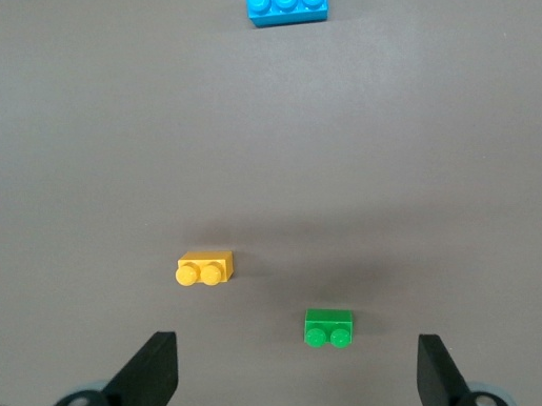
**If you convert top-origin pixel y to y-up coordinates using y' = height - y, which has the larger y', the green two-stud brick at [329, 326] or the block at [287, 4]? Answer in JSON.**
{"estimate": "the block"}

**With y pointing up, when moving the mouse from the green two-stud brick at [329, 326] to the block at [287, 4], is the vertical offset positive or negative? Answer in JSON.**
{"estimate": "positive"}

